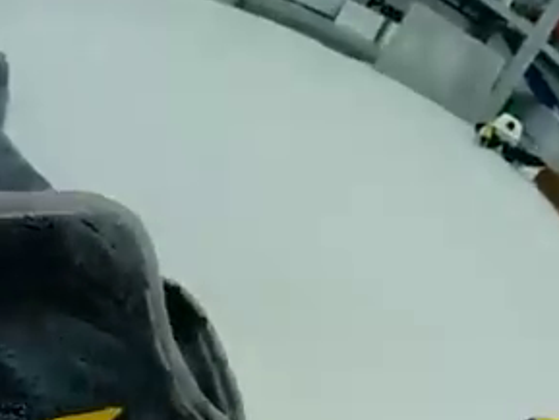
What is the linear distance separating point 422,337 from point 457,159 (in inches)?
18.05

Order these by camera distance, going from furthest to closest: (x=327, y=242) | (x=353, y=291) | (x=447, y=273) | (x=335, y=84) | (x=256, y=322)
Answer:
(x=335, y=84), (x=447, y=273), (x=327, y=242), (x=353, y=291), (x=256, y=322)

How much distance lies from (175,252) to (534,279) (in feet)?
1.24

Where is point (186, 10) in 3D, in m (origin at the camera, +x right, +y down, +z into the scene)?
(-0.169, -0.353, 0.651)

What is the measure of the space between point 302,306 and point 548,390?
20.4cm

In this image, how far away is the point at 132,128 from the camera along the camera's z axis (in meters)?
0.28

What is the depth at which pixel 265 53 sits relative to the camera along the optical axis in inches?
23.81

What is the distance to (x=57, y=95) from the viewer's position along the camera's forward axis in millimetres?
266

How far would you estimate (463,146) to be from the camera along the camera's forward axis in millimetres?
723

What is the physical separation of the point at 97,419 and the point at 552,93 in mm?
3414

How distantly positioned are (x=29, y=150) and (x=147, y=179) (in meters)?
0.08

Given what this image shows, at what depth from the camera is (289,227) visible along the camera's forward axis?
0.26 m

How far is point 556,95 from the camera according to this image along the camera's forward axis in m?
2.57

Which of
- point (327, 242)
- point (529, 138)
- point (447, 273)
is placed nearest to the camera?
point (327, 242)

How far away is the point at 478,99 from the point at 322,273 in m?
1.66

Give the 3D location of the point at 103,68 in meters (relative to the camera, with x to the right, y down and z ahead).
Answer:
(-0.161, -0.129, 0.333)

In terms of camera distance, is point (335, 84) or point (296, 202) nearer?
point (296, 202)

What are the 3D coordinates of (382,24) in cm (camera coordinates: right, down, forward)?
(54.2, -102.8, 203.2)

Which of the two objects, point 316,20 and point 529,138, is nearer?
point 316,20

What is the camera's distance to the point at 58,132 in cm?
23.5

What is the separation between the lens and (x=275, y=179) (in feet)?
0.99

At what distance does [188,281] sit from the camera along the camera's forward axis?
0.19 meters

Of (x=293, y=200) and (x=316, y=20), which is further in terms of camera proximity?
(x=316, y=20)
